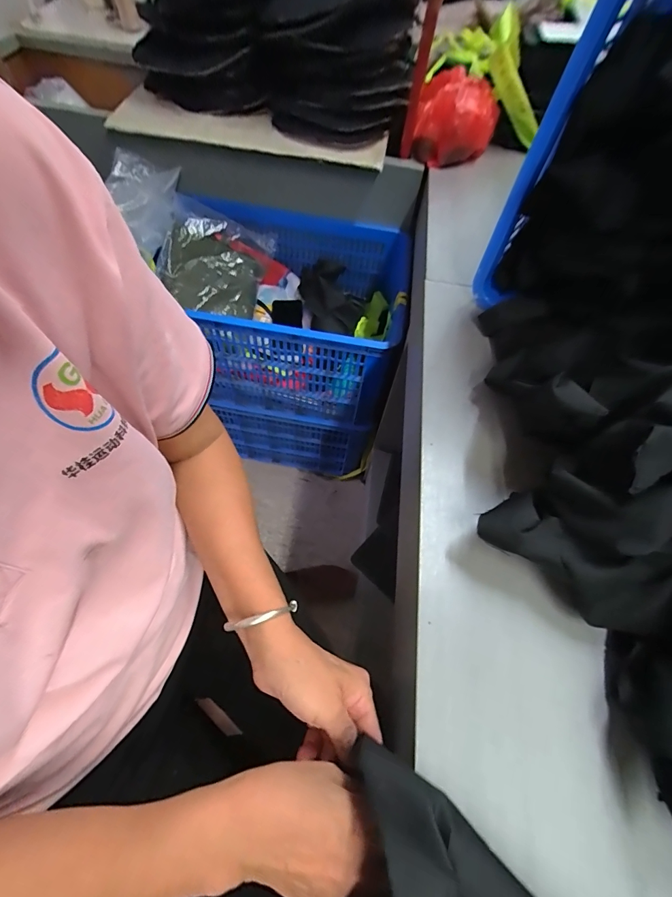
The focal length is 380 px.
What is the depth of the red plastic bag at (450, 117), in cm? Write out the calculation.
Edges: (457, 65), (457, 165)
True size ~ 22.1 cm
Size in the image = 165 - 65 = 100 px
Distance from the camera = focal length * true size / size in the image = 380 * 22.1 / 100 = 84.0 cm
